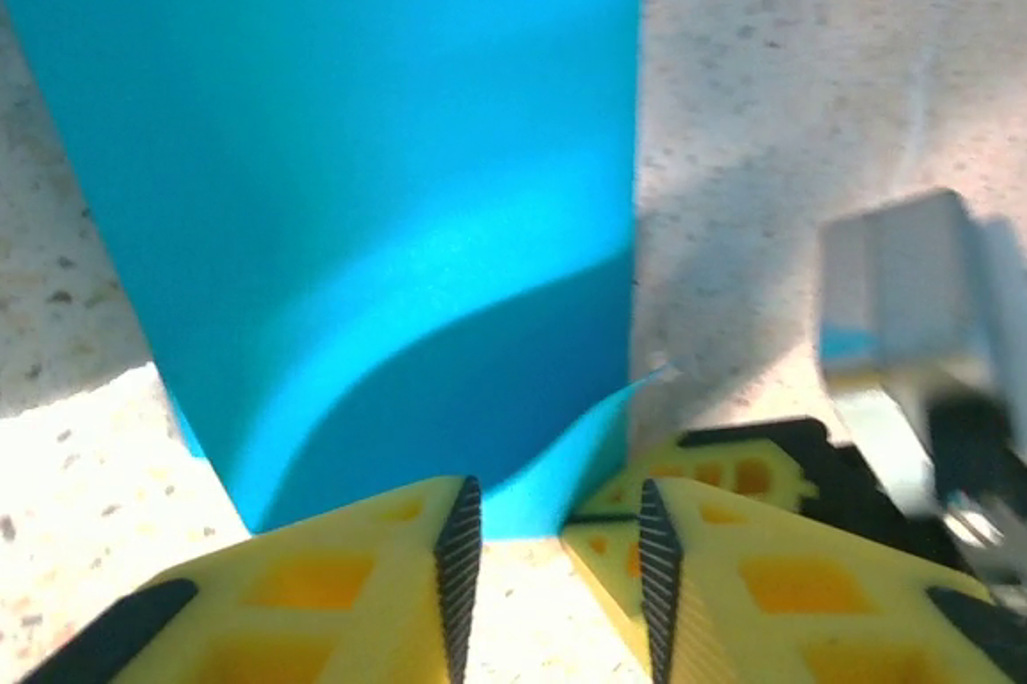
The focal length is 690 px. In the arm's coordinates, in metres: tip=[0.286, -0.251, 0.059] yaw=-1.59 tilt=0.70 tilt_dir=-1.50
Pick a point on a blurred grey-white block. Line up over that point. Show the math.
Blurred grey-white block: at (923, 339)
Spot straight below the gripper: (385, 357)
Gap right in the picture ≈ 0.048 m
Gap up in the picture ≈ 0.019 m
Picture right, in the arm's axes = (cos(yaw), sin(yaw)) = (cos(-1.59), sin(-1.59)) = (-0.019, -1.000)
Picture up, in the arm's axes = (-sin(yaw), cos(yaw)) = (1.000, -0.019)
Move = gap right × picture right + gap up × picture up = 0.048 × (-0.019, -1.000) + 0.019 × (1.000, -0.019) = (0.018, -0.048) m
Target = tip + move = (0.286, -0.251) + (0.018, -0.048) = (0.304, -0.299) m
Length of the move = √(0.018² + (-0.048)²) = 0.051 m
Lined up before the move (within 0.02 m)? 0.051 ≥ 0.02, so no
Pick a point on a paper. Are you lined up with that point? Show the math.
Paper: at (373, 100)
Spot straight below the gripper: (385, 357)
Gap right in the picture ≈ 0.003 m
Gap up in the picture ≈ 0.048 m
Picture right, in the arm's axes = (cos(yaw), sin(yaw)) = (cos(-1.59), sin(-1.59)) = (-0.019, -1.000)
Picture up, in the arm's axes = (-sin(yaw), cos(yaw)) = (1.000, -0.019)
Move = gap right × picture right + gap up × picture up = 0.003 × (-0.019, -1.000) + 0.048 × (1.000, -0.019) = (0.048, -0.004) m
Target = tip + move = (0.286, -0.251) + (0.048, -0.004) = (0.334, -0.255) m
Length of the move = √(0.048² + (-0.004)²) = 0.048 m
Lined up (within 0.02 m)? 0.048 ≥ 0.02, so no
